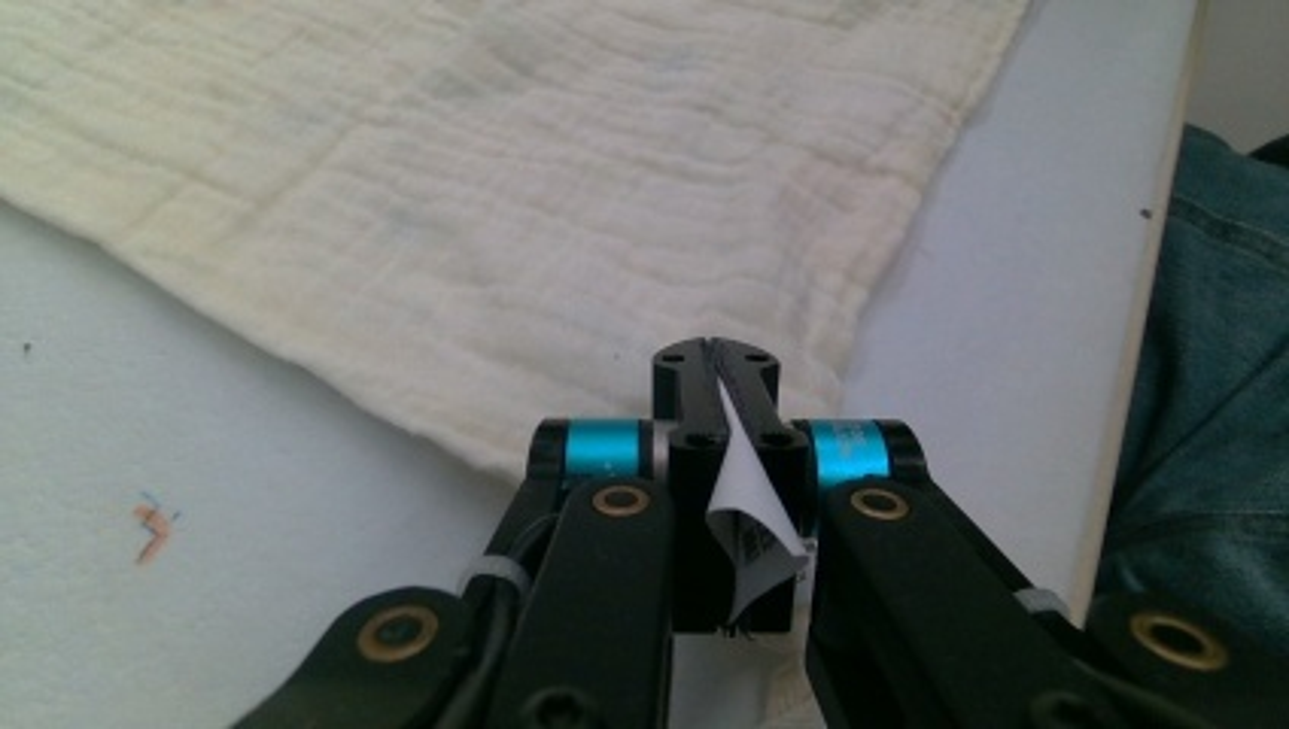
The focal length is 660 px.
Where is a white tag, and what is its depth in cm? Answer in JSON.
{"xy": [749, 523], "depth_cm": 7.8}
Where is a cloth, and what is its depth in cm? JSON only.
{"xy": [472, 195], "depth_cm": 15.9}
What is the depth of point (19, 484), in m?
0.122
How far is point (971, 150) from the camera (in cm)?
17.2
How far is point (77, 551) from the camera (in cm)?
11.6
